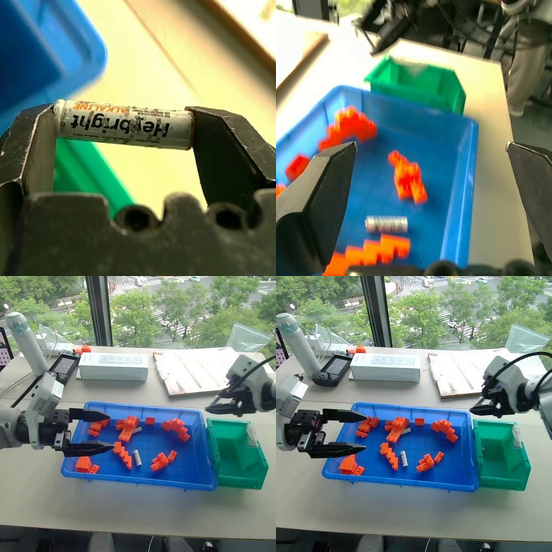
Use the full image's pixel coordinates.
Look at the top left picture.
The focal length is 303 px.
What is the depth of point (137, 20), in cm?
24.2
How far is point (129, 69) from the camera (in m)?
0.230
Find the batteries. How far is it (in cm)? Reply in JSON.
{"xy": [123, 124], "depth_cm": 10.2}
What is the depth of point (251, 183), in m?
0.065
